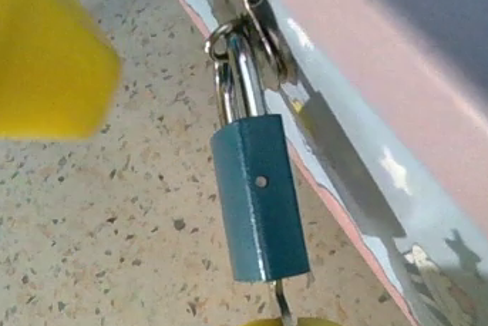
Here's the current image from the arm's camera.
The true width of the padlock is 11 millimeters.
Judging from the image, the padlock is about 39 millimeters long.
